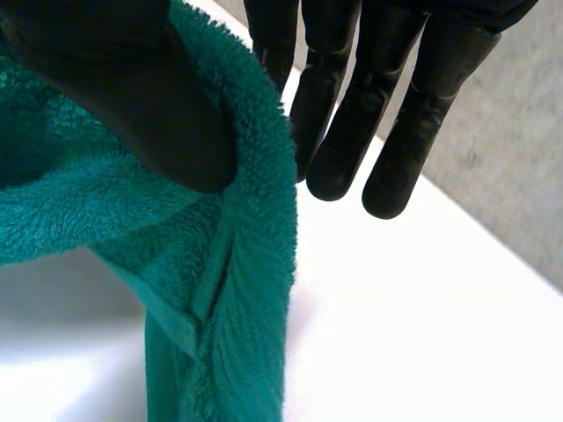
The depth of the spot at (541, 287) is 527mm.
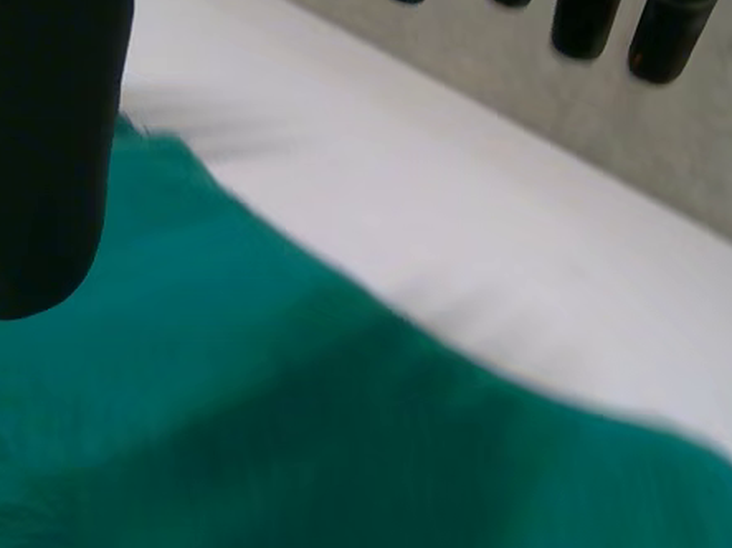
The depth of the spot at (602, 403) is 305mm.
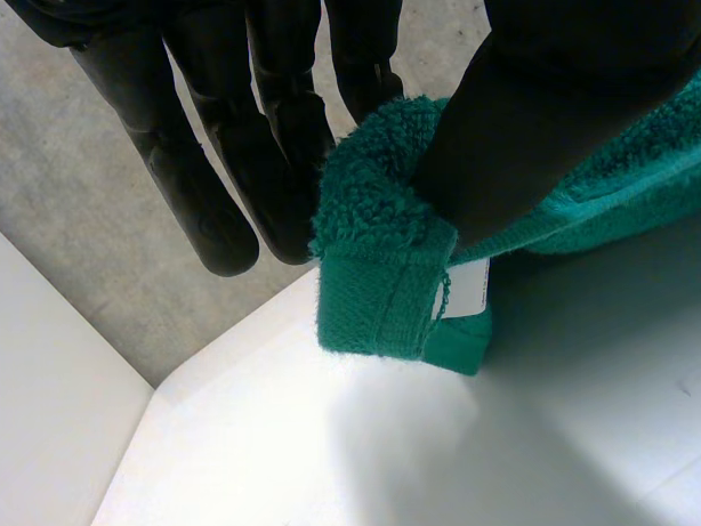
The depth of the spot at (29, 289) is 557mm.
